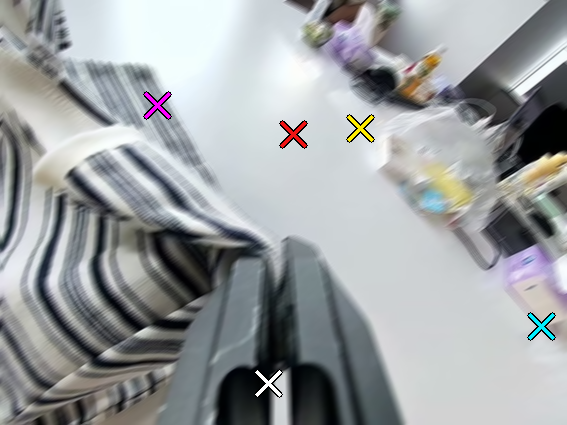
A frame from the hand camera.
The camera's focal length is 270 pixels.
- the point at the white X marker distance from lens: 61mm
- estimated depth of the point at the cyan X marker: 497mm
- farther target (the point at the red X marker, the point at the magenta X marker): the point at the red X marker
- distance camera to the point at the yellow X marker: 572mm
